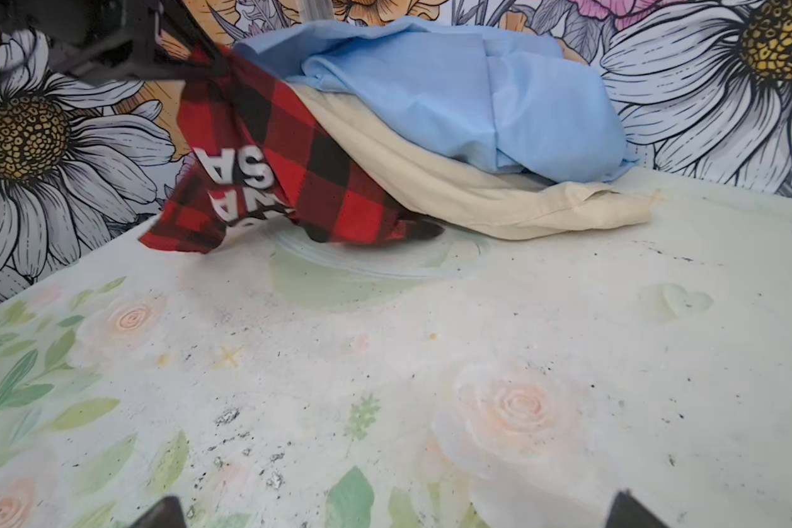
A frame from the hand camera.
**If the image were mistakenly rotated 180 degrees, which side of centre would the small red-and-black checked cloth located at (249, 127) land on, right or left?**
Right.

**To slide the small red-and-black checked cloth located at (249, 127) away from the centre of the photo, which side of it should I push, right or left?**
Right.

